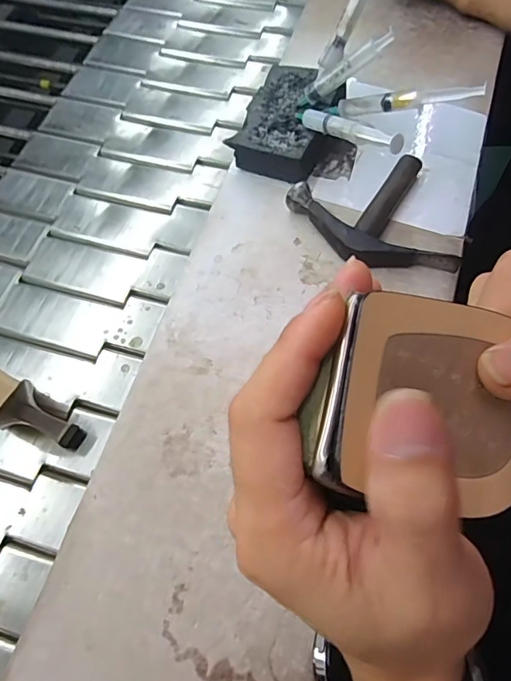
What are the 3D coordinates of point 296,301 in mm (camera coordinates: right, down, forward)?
(41, -35, 432)

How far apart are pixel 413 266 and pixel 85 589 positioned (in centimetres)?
37.3

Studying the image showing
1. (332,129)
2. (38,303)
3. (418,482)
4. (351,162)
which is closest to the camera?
(418,482)

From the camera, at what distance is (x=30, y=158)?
64.9 cm

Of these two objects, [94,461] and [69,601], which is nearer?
[69,601]

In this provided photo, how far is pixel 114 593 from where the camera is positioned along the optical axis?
1.143 ft

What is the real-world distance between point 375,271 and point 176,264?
0.22m

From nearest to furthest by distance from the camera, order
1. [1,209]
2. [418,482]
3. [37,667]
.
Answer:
[418,482] → [37,667] → [1,209]

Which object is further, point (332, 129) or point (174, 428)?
point (332, 129)

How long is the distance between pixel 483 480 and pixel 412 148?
0.42m

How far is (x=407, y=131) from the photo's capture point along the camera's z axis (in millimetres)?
502

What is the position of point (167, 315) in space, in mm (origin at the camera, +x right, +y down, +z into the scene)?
(-76, -22, 448)

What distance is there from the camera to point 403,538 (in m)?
0.11

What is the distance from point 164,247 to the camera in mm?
553

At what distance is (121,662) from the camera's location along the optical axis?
327 mm

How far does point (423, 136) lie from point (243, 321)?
0.28 meters

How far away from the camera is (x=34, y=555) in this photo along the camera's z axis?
0.43m

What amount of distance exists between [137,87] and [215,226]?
324 millimetres

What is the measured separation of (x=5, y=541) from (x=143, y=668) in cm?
18.6

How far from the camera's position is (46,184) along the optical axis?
619mm

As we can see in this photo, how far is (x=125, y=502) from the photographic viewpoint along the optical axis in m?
0.38

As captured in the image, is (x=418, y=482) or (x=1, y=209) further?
(x=1, y=209)

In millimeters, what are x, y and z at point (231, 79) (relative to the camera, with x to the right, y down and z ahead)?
(-26, -351, 667)
